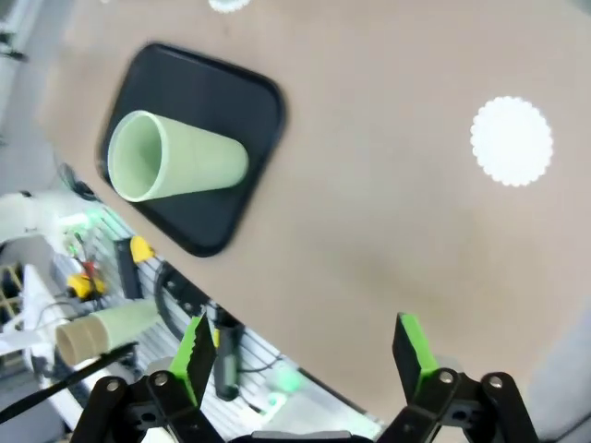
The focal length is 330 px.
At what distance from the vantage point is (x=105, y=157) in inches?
21.01

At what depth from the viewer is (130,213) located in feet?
1.71

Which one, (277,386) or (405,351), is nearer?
(405,351)

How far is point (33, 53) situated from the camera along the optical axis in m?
2.07

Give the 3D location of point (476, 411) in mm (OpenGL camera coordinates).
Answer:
(55, -57, -84)

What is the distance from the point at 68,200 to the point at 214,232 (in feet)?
1.77

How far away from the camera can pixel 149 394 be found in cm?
9.0

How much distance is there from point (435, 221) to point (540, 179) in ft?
0.43

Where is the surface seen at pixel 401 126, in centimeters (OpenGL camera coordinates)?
(11.4, 11.3, -34.9)

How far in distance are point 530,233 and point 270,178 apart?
31.7 cm

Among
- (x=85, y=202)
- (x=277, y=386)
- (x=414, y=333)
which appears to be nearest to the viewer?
(x=414, y=333)

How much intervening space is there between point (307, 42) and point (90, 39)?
533mm

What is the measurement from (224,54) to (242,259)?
0.29 metres

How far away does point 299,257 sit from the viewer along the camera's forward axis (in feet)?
1.36

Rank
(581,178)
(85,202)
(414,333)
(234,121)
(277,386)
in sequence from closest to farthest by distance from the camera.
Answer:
1. (414,333)
2. (581,178)
3. (234,121)
4. (277,386)
5. (85,202)

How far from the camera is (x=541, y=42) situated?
267 millimetres

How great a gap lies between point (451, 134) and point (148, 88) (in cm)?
45.9

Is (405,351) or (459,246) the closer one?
(405,351)

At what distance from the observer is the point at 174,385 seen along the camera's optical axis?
91mm

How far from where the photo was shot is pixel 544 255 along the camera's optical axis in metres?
0.30

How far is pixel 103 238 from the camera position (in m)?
0.78

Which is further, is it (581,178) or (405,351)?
(581,178)

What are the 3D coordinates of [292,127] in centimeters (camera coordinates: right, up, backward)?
(-0.7, 12.4, -39.9)
